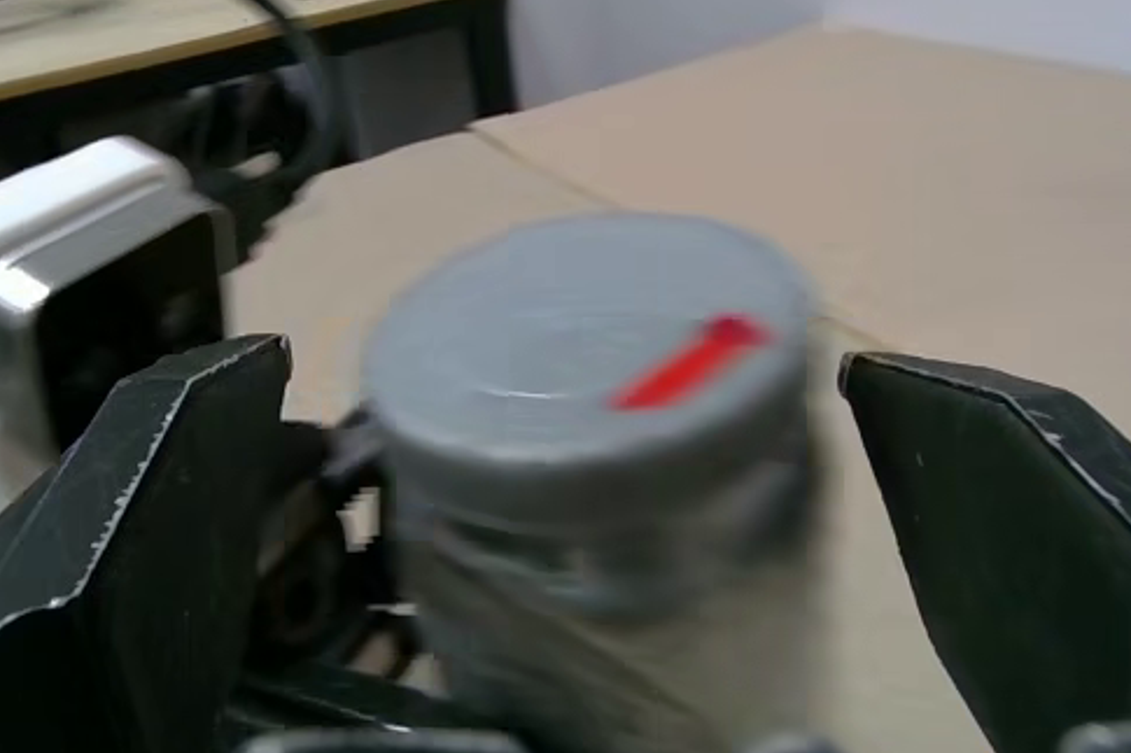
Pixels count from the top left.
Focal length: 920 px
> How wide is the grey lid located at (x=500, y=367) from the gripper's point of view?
5 cm
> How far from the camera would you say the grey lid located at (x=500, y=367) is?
10 cm
